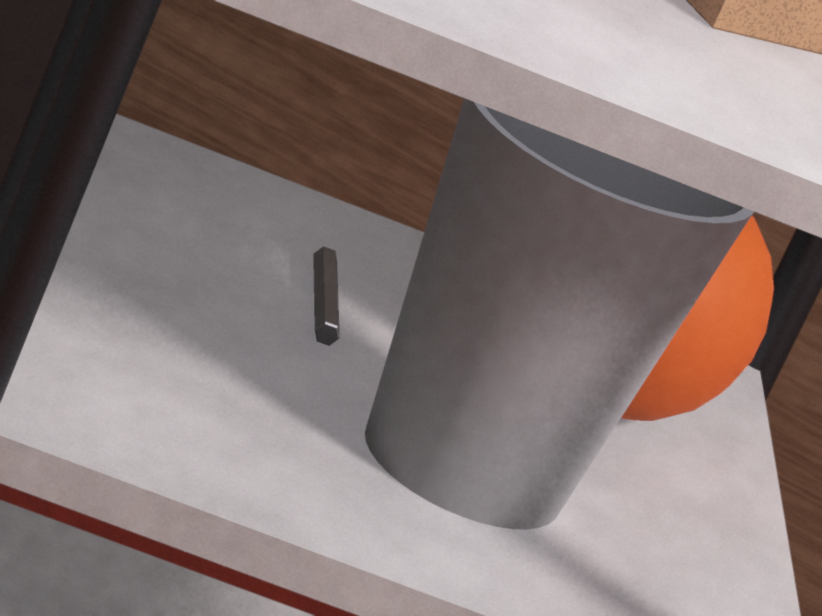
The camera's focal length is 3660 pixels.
measured distance the cup located at (534, 316) to the spot at (409, 328) (inches): 1.7
camera depth of the cup located at (534, 316) (inches): 37.4
the spot at (559, 420) distance from viewpoint (inches): 38.1
the spot at (157, 344) depth (inches): 39.4
the spot at (269, 121) depth (inches): 147.5
